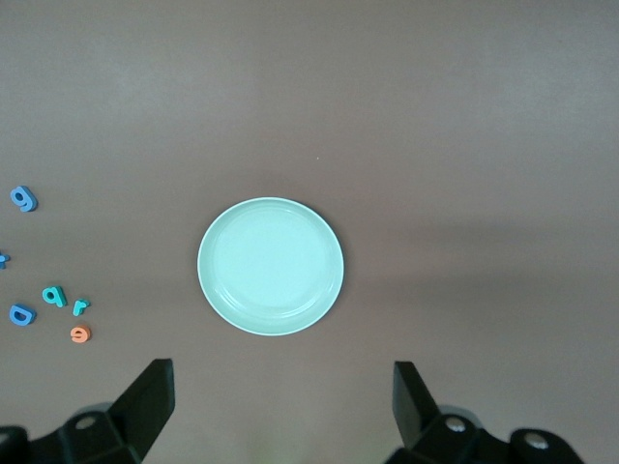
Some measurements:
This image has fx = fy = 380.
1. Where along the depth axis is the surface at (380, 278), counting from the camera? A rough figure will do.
534 millimeters
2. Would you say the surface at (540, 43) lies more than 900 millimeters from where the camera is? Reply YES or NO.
NO
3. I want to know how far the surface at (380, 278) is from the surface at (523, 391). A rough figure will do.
297 millimeters
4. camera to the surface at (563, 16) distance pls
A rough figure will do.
450 millimeters
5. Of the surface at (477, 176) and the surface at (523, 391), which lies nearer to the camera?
the surface at (477, 176)
